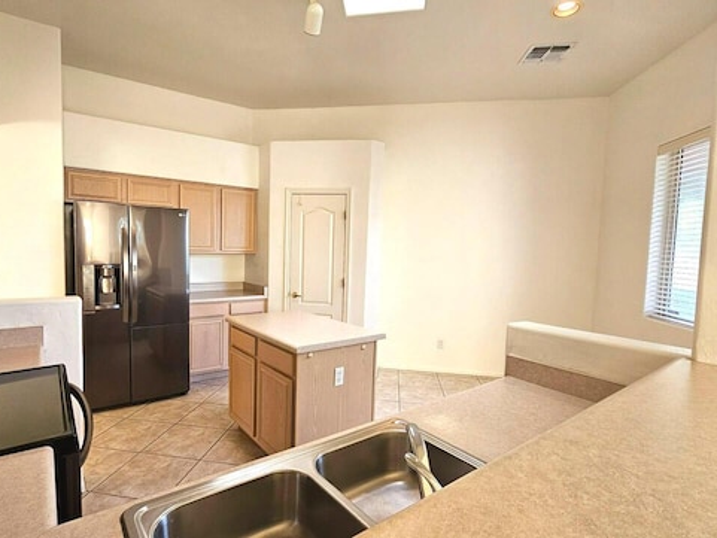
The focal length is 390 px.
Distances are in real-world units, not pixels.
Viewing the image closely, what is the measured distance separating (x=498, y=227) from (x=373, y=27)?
93.9 inches

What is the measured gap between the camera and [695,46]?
2926mm

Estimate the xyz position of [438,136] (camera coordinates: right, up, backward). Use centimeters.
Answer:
(85, 143, -434)

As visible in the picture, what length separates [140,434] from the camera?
2708 millimetres

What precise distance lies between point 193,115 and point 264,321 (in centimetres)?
272

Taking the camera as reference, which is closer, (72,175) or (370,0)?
(370,0)

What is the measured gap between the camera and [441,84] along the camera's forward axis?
3846 mm

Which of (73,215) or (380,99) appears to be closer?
(73,215)

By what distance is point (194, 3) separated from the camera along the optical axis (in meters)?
2.49

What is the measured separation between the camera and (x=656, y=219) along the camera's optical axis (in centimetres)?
337

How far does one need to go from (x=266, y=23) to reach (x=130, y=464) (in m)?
3.09

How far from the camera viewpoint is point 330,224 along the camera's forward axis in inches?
164

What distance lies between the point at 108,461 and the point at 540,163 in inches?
178

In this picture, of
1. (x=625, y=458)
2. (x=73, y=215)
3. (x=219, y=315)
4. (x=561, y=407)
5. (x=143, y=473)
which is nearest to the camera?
(x=625, y=458)

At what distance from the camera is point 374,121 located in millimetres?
4389

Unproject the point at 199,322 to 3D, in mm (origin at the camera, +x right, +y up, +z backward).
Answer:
(-1543, -517, -3662)

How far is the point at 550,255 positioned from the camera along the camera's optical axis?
4.27 metres

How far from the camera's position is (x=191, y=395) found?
345 centimetres

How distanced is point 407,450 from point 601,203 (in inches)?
148

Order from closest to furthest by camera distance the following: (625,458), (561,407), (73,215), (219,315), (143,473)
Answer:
(625,458)
(561,407)
(143,473)
(73,215)
(219,315)

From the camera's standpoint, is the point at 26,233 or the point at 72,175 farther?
the point at 72,175

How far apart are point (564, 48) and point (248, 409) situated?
3552 millimetres

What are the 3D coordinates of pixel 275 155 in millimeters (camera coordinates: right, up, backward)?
(-895, 1199, -4099)
